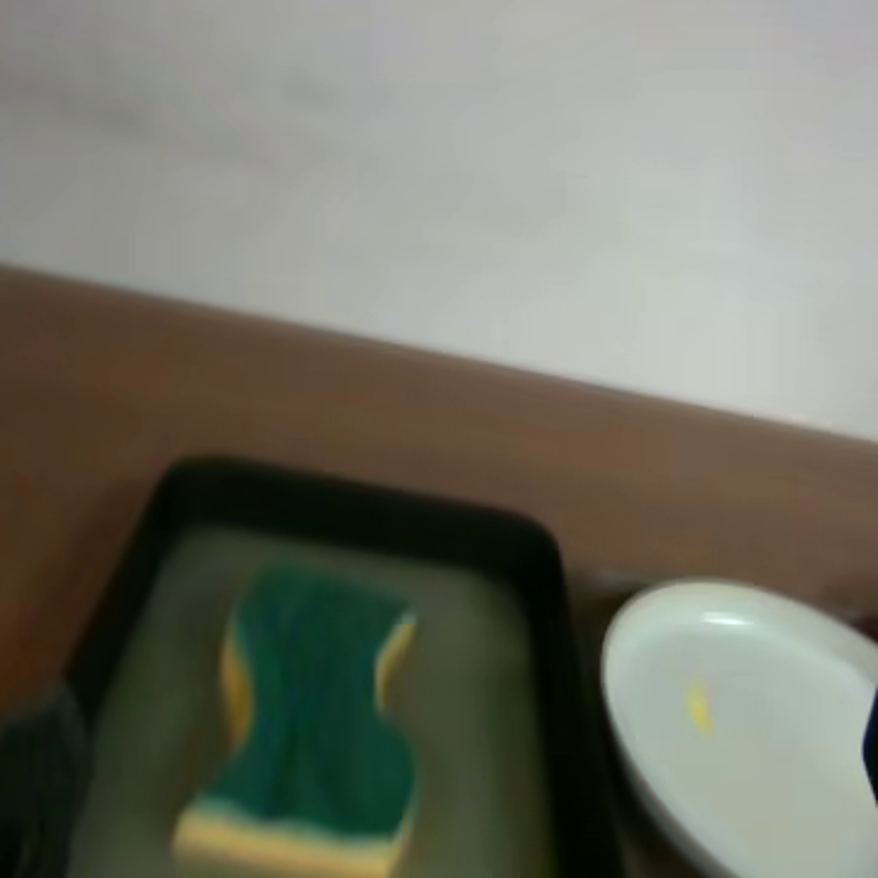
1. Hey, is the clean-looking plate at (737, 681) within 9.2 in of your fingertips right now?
No
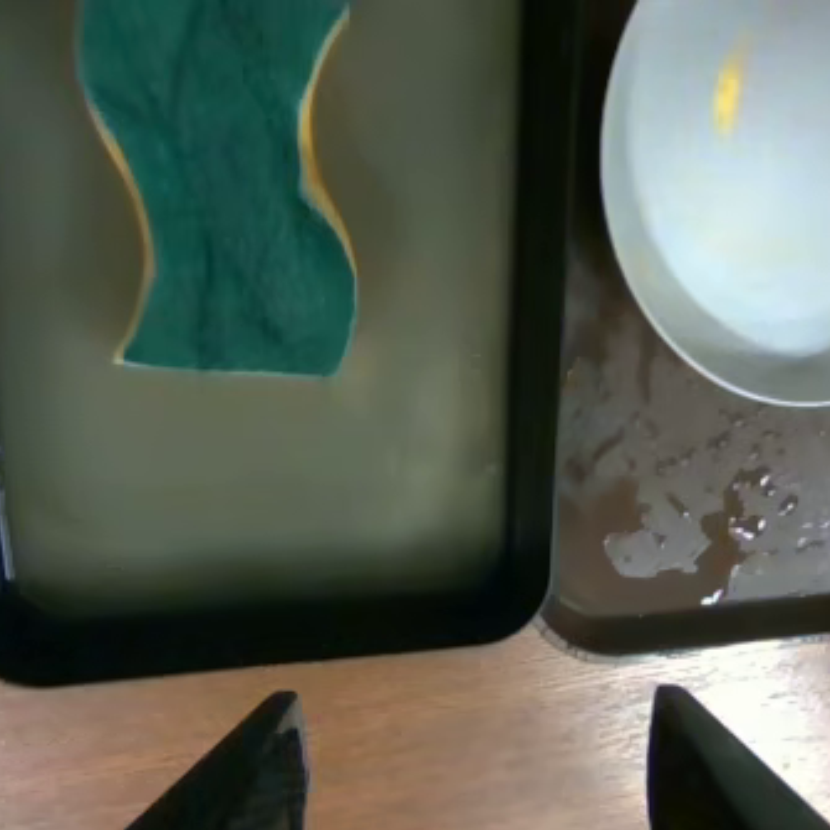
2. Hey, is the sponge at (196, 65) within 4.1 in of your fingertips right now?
No
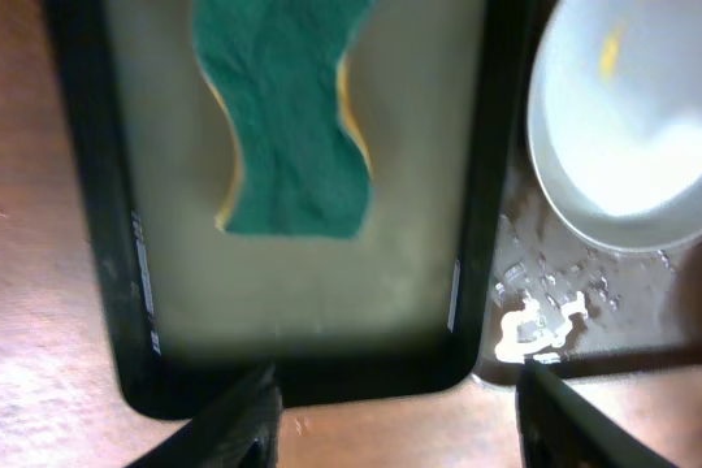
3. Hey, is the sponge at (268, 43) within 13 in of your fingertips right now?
Yes
